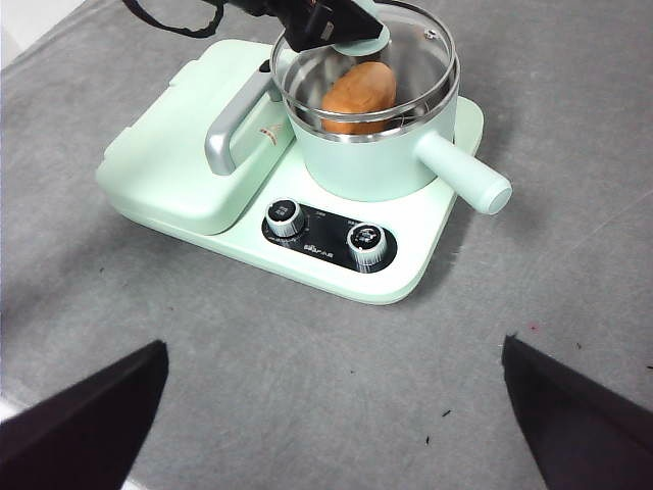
Operator: How much distance separates the camera from the orange-brown potato at (359, 94)? Report lengths in millimetres. Roughly is fine.
Robot: 400mm.
Operator: how much further back is point (224, 265) compared to the pot at (372, 164)
Report lengths in millimetres. Roughly is fine.
Robot: 98mm.
Operator: Estimate the distance from the camera to point (393, 360). Report lengths in millimetres. Roughly is fine.
Robot: 404mm.
